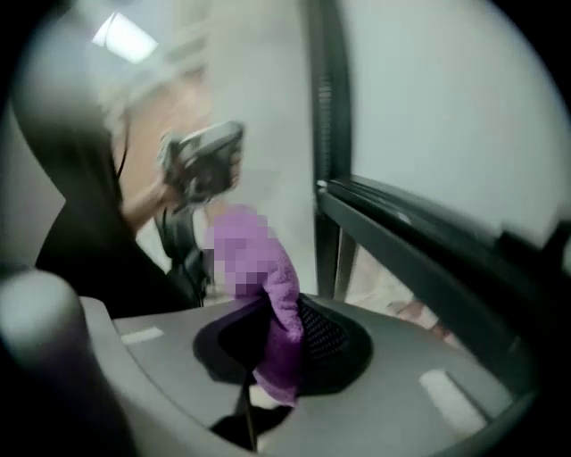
### The surface at [354, 173] is how far from the camera? (Unit: meters) Answer in JSON.
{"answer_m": 0.335}

### The surface at [292, 224] is how far from the camera? (Unit: meters) Answer in JSON.
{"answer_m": 0.490}

### The surface at [316, 125] is how far from the camera? (Unit: meters) Answer in JSON.
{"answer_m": 0.290}

### The surface at [276, 294] is how far from the camera? (Unit: meters) Answer in JSON.
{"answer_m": 0.091}

### The surface at [297, 141] is how far from the camera? (Unit: meters) Answer in JSON.
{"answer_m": 0.369}

### The surface at [268, 336] is how far from the camera? (Unit: meters) Answer in JSON.
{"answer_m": 0.087}

### What's the camera's distance to the surface at [219, 192]? (Unit: meters) Answer in JSON.
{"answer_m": 0.214}

